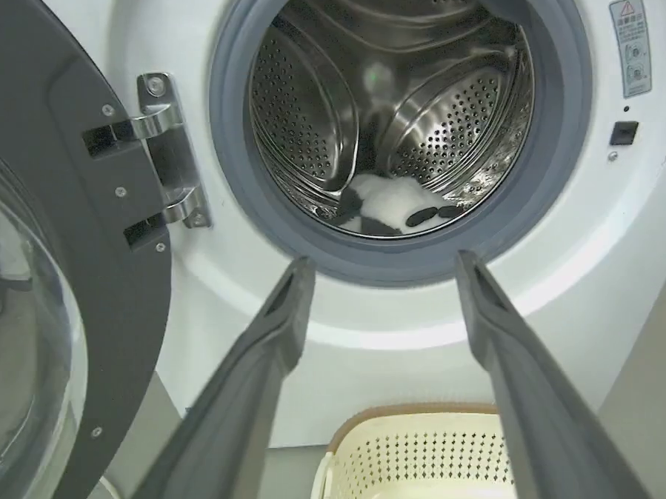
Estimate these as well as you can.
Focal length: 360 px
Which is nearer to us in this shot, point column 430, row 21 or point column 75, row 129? point column 75, row 129
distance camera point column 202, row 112 353mm
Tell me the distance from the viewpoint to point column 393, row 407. 467mm
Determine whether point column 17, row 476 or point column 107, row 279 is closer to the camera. point column 17, row 476
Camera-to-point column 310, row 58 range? 668mm
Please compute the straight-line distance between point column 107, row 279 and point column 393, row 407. 352mm
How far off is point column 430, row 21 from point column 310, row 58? 217mm
